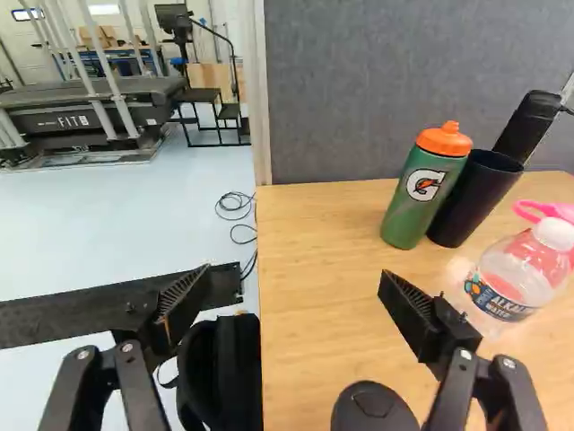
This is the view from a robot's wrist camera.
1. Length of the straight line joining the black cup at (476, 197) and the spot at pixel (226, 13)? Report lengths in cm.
532.5 cm.
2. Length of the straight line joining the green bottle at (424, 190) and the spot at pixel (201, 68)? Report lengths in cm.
474.0 cm.
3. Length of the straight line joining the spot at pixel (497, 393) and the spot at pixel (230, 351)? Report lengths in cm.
56.2 cm.
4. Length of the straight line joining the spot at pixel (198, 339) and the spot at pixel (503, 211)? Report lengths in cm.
82.2 cm.
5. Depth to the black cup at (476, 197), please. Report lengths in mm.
344 mm.
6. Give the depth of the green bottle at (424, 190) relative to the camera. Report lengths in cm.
33.1 cm.
